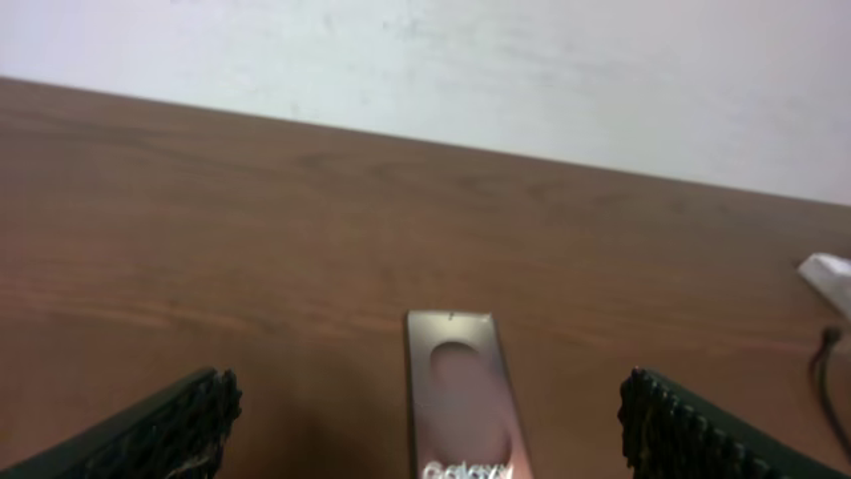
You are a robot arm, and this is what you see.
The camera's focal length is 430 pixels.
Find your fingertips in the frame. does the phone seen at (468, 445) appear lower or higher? lower
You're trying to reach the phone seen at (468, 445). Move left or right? right
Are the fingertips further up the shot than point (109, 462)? yes
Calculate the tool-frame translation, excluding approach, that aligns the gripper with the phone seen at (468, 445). right 27 millimetres, then down 176 millimetres
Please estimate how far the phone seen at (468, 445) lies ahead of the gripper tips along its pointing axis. 127 millimetres
